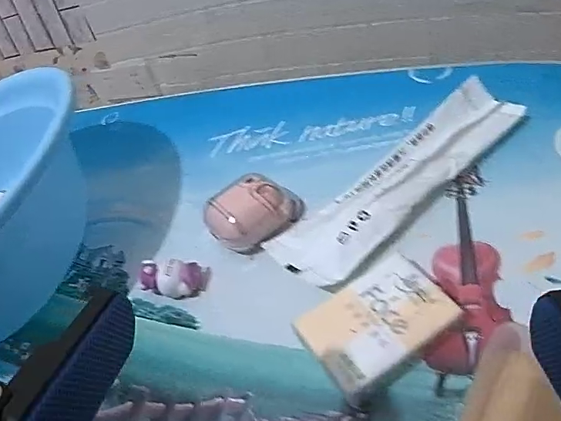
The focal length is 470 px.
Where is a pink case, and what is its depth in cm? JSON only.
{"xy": [249, 215], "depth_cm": 25.8}
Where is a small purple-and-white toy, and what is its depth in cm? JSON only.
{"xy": [174, 278], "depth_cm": 24.4}
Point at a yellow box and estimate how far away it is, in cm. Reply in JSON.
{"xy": [377, 331], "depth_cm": 19.1}
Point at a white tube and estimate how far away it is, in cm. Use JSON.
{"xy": [408, 180], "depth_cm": 26.6}
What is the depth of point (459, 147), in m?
0.282
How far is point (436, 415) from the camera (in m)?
0.176
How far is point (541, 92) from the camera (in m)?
0.322
